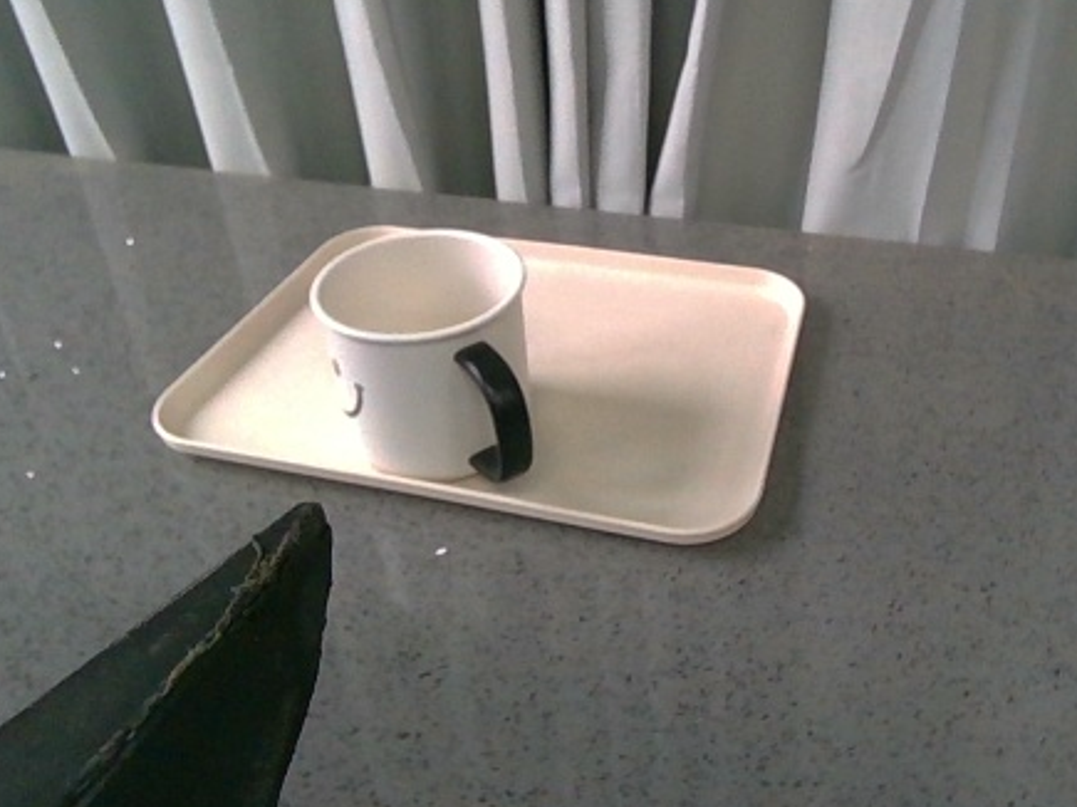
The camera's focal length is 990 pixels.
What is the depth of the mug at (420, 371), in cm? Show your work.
Actual size ≈ 11.7 cm
Endpoints: (416, 234), (424, 476)
Apparent size = √((424 - 416)² + (476 - 234)²) = 242 px
Distance = focal length · actual size / apparent size = 990 · 11.7 / 242 = 47.9 cm
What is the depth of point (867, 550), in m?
0.421
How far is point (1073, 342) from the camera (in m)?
0.556
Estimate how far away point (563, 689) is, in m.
0.365
